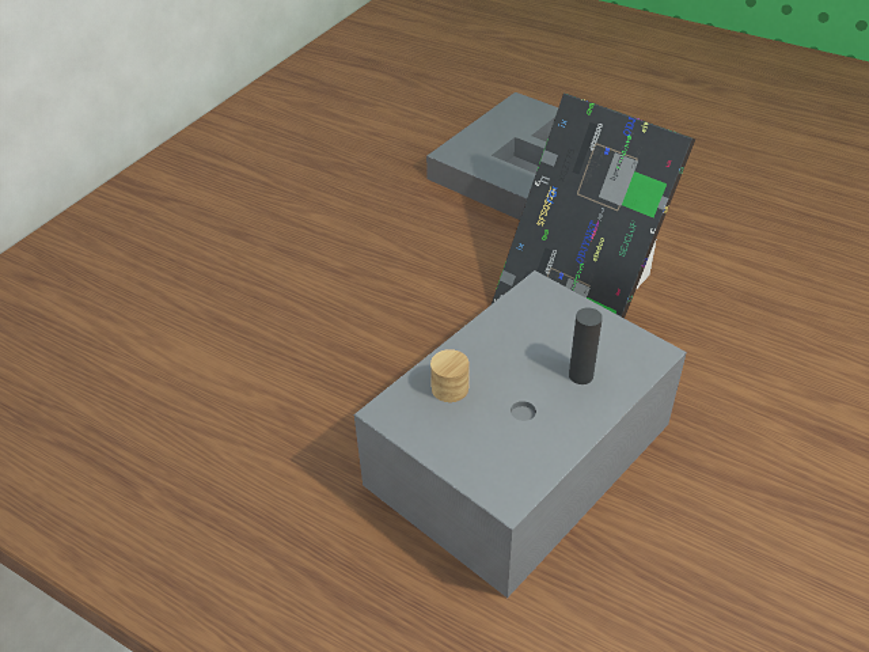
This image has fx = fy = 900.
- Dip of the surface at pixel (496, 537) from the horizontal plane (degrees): 90 degrees
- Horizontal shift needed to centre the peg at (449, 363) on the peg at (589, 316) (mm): 80 mm
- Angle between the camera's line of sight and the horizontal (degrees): 44 degrees
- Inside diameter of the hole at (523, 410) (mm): 15 mm
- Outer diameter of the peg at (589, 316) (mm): 15 mm
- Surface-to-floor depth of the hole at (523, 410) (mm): 5 mm
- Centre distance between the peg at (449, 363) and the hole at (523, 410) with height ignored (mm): 46 mm
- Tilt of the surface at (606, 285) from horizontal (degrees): 60 degrees
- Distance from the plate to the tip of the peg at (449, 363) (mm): 22 mm
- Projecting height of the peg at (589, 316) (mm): 49 mm
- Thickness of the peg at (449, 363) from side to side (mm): 22 mm
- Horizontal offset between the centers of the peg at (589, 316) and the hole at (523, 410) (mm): 46 mm
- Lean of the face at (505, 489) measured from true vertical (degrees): 90 degrees
